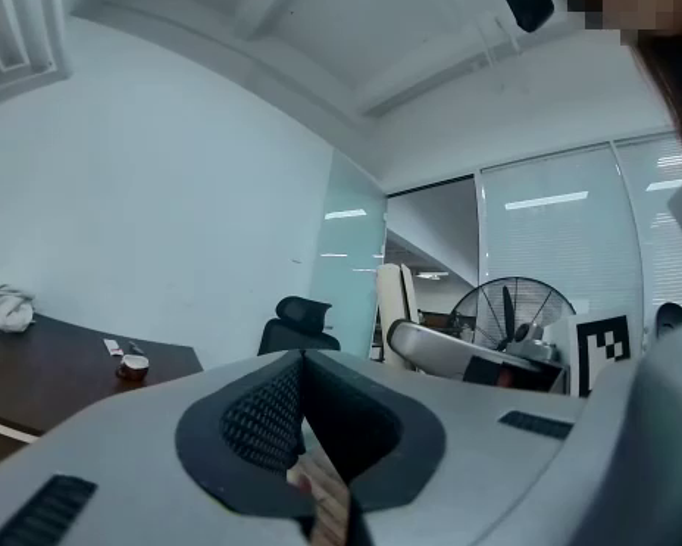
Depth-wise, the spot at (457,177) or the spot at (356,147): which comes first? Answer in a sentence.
The spot at (457,177) is in front.
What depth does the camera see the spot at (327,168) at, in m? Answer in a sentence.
The spot at (327,168) sits about 1.97m away.
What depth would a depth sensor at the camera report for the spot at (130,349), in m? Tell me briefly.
Around 0.77m.
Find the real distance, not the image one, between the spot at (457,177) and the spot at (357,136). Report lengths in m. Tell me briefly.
Straight line: 1.45m.
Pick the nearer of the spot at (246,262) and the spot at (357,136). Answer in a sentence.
Pretty sure it's the spot at (246,262).
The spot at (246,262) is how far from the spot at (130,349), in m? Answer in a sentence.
It's about 0.87m.
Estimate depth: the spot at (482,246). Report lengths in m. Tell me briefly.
About 1.77m from the camera.
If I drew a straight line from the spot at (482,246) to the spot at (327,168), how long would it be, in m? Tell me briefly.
About 1.55m apart.
